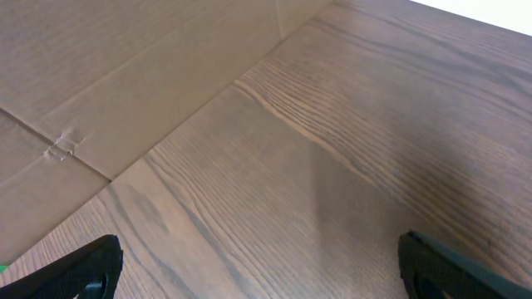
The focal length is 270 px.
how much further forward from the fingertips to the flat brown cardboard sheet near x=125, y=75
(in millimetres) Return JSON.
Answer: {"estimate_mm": 278}
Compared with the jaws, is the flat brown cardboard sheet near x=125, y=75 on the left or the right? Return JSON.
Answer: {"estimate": "left"}
